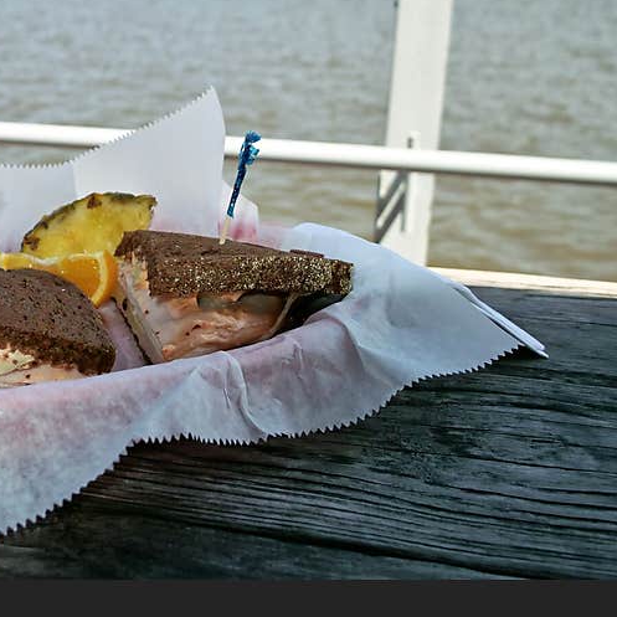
Query: Please tell me the depth of the orange wedge at (71,270) as seen from the camera. Report lengths in cm. Just the number.
Result: 67.7
Query: i need the depth for the pineapple wedge at (88,224)
Report lengths in cm. Just the number.
Result: 69.1
Query: What distance separates the white paper liner at (46,432) from the camera in cm? Just the number.
Result: 52.2
